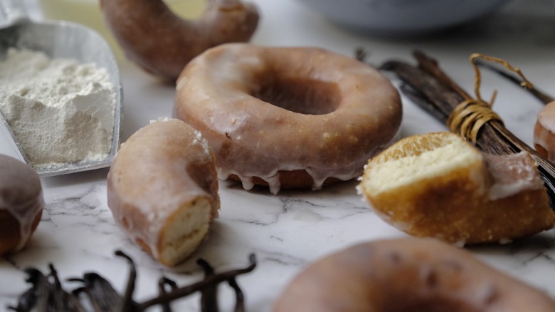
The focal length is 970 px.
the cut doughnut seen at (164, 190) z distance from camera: 0.339 m
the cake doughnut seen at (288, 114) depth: 0.390 m
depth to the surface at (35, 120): 0.402 m
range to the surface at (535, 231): 0.356 m
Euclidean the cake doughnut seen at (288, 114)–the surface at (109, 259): 0.093 m
